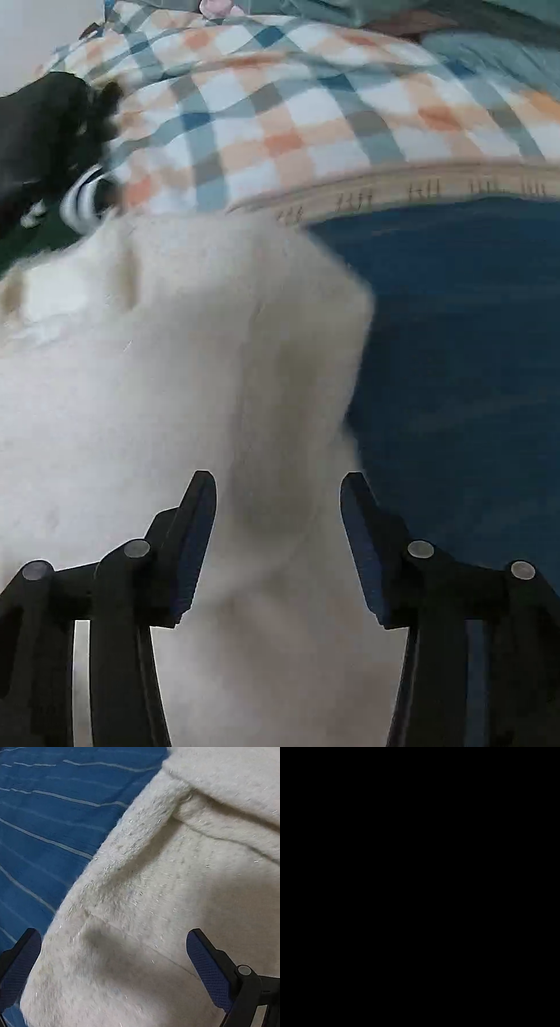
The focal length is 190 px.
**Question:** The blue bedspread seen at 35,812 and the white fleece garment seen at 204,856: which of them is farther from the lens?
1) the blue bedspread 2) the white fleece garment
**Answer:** 1) the blue bedspread

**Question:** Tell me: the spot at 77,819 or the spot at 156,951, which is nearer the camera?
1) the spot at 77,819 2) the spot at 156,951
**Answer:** 2) the spot at 156,951

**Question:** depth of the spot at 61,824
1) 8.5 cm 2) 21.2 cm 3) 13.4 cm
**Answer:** 2) 21.2 cm

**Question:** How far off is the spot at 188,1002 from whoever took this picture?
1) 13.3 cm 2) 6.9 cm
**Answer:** 1) 13.3 cm

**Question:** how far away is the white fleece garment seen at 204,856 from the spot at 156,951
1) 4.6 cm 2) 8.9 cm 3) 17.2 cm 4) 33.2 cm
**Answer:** 2) 8.9 cm

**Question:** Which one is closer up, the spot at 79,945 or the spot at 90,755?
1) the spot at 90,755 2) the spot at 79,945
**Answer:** 2) the spot at 79,945

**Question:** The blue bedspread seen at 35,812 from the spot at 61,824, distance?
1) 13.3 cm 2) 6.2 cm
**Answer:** 2) 6.2 cm

